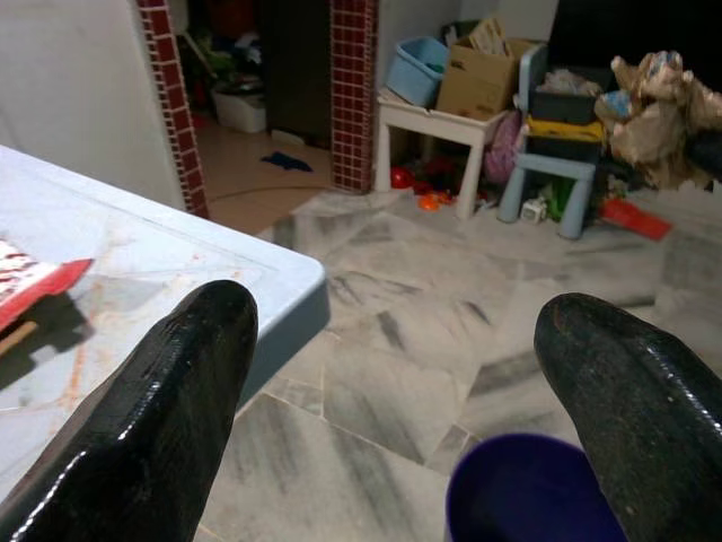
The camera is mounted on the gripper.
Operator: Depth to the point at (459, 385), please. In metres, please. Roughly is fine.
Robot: ~1.22 metres
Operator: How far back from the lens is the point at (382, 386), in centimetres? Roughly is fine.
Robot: ~121 centimetres
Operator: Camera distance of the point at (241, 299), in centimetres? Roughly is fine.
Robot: ~9 centimetres
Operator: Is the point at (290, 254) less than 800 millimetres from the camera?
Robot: yep
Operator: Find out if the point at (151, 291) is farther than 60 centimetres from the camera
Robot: nope
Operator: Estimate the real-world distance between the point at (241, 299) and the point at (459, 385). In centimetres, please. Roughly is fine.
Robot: ~120 centimetres
